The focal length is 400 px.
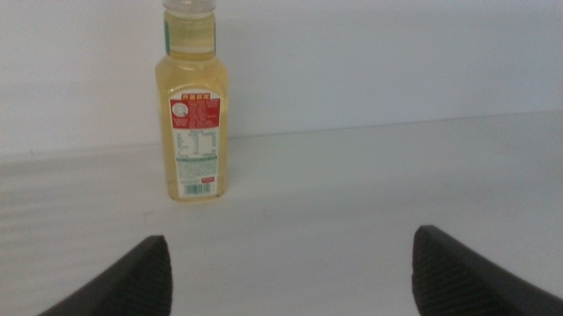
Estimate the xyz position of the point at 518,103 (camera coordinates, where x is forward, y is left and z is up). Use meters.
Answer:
(0.644, -0.381, 0.088)

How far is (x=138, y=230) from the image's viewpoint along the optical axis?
0.39 m

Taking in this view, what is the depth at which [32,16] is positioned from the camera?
0.38 meters

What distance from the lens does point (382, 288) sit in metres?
0.35

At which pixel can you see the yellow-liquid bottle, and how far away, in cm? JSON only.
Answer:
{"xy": [194, 124], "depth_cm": 35.3}

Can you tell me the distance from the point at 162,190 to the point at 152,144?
3.37 inches

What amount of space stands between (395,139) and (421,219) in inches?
6.44

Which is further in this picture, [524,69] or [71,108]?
[524,69]

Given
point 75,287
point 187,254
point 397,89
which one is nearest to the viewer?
point 75,287

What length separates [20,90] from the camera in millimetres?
414

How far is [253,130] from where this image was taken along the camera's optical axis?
0.53 m

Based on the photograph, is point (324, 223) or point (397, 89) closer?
point (324, 223)

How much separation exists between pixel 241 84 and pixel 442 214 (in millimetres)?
280

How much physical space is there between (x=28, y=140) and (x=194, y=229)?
0.732ft

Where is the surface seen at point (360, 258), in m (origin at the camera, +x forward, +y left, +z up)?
(0.383, -0.075, -0.097)

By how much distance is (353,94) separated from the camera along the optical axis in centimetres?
53.8

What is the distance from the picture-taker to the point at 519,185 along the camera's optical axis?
20.27 inches

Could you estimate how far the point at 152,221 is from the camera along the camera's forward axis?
397 millimetres
